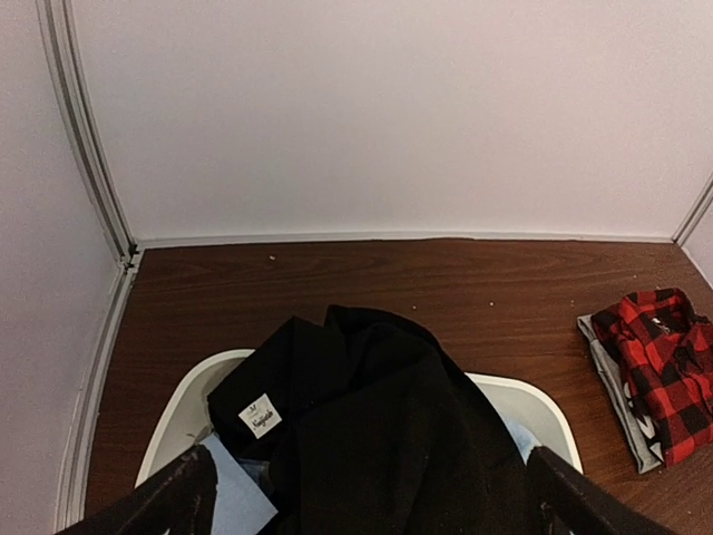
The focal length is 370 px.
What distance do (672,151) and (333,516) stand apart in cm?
80.5

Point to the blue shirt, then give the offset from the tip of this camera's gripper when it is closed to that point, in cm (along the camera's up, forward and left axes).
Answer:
[228, 503], offset (-13.3, 16.6, 11.5)

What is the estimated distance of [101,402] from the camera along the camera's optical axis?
0.34 metres

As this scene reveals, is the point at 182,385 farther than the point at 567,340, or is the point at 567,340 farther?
the point at 567,340

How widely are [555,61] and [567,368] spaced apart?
414 mm

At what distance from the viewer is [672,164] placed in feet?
1.82

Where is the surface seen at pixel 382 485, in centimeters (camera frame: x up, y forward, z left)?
(-13.7, 22.3, -1.1)

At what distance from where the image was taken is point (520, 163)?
528 mm

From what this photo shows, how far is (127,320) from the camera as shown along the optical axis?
41.5 cm

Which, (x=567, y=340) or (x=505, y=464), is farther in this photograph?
(x=567, y=340)

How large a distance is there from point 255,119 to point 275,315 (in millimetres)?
248

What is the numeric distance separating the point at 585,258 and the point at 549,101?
0.29 metres

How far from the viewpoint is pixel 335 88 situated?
1.376ft

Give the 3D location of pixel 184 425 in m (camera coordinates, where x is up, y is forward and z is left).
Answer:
(-0.126, 0.282, 0.157)

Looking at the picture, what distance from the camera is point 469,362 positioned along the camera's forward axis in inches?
16.77

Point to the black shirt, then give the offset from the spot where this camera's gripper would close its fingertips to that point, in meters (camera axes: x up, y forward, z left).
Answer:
(390,436), offset (-0.058, 0.155, -0.016)

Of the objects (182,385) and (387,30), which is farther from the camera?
(387,30)

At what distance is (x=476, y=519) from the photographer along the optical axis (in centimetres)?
21.0

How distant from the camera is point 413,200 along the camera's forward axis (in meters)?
0.55
